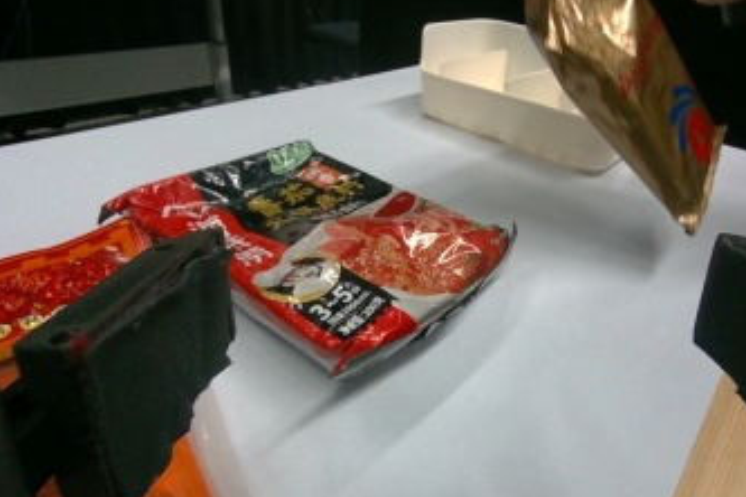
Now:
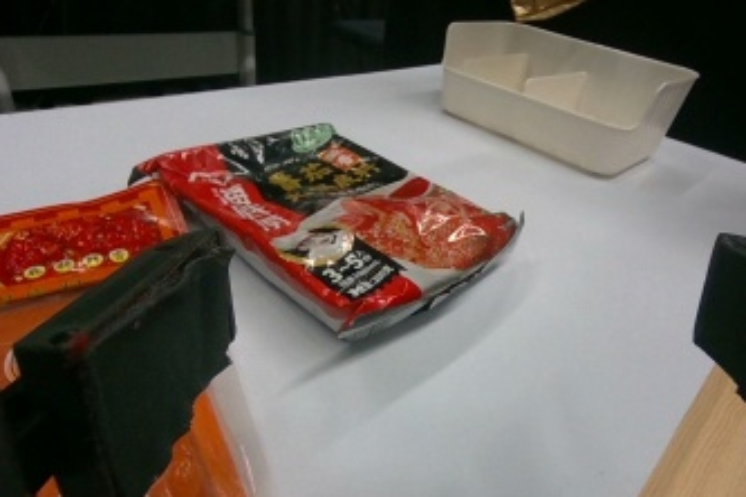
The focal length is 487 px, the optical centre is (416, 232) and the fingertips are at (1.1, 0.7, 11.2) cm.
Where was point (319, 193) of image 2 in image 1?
[301, 217]
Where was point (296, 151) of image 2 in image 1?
[275, 172]
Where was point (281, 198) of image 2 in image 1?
[261, 226]
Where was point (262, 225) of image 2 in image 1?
[242, 259]
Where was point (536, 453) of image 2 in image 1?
[550, 485]
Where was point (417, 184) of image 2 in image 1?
[403, 200]
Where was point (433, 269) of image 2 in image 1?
[426, 296]
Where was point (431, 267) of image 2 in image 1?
[424, 294]
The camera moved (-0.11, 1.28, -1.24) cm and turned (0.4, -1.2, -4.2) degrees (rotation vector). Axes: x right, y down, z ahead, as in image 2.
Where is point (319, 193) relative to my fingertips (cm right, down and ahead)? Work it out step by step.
In image 1: (301, 217)
Lens distortion: small
With the camera's turn undone = (301, 217) rotated by (-0.4, 1.2, 4.2) degrees = (313, 212)
Shift in y = 212 - 193 = 19 px
Pixels from centre = 212 - 232 = -20 px
Depth = (focal length * move down - pixels from centre * move ahead) / shift = (487 * 1.28 - (-20) * (-1.24)) / 19 = (623.36 - 24.8) / 19 = 598.56 / 19 = 31.5 cm
Right of the camera = (x - centre x) * depth / focal length = (319 - 416) * 31.5 / 487 = -6.3 cm
Down from the camera = (y - centre y) * depth / focal length = (193 - 232) * 31.5 / 487 = -2.5 cm
From the fingertips = (right, down, depth) - fingertips = (-6.3, -2.5, 31.5) - (1.1, 0.7, 11.2) = (-7.4, -3.2, 20.3) cm
Between the fingers? no
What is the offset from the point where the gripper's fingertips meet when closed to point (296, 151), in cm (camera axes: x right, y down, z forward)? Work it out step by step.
In image 1: (275, 172)
Lens distortion: small
With the camera's turn undone = (275, 172) rotated by (-0.4, 1.2, 4.2) degrees = (291, 166)
Shift in y = 166 - 151 = 15 px
Pixels from centre = 166 - 232 = -66 px
Depth = (focal length * move down - pixels from centre * move ahead) / shift = (487 * 1.28 - (-66) * (-1.24)) / 15 = (623.36 - 81.84) / 15 = 541.52 / 15 = 36.1 cm
Right of the camera = (x - centre x) * depth / focal length = (296 - 416) * 36.1 / 487 = -8.9 cm
Down from the camera = (y - centre y) * depth / focal length = (151 - 232) * 36.1 / 487 = -6.0 cm
From the fingertips = (right, down, depth) - fingertips = (-8.9, -6.0, 36.1) - (1.1, 0.7, 11.2) = (-10.0, -6.7, 24.9) cm
Between the fingers? no
